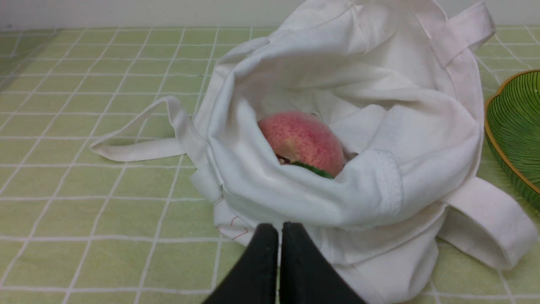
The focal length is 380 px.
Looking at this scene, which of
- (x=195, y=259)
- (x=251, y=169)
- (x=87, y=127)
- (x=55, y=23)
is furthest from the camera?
(x=55, y=23)

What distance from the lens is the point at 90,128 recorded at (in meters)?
0.371

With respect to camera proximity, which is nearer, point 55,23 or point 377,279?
point 377,279

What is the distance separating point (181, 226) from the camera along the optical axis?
0.281 metres

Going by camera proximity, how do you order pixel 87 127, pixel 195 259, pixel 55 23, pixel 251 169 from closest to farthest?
1. pixel 251 169
2. pixel 195 259
3. pixel 87 127
4. pixel 55 23

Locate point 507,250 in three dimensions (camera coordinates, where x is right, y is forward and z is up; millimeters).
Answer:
(128, 208, -51)

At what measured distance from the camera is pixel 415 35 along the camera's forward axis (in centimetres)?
31.3

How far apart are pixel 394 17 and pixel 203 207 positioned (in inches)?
8.63

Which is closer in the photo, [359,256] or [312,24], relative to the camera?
[359,256]

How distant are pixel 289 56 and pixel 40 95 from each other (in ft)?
0.975

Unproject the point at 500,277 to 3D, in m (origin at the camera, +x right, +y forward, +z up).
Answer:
(0.148, 0.248, -0.078)

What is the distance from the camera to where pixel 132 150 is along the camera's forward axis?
0.341 meters

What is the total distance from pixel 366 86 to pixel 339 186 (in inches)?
7.43

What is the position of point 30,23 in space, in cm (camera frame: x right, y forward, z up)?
(-35.0, 55.3, 19.4)

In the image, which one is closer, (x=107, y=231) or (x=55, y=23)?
(x=107, y=231)

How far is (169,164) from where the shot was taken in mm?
331

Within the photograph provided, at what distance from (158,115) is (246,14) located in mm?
244

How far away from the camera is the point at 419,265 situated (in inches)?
8.59

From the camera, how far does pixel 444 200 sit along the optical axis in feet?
0.715

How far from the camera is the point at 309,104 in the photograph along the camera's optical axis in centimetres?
34.6

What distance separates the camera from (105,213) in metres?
0.291

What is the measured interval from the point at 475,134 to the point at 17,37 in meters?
0.581

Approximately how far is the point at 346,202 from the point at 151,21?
48.4 centimetres
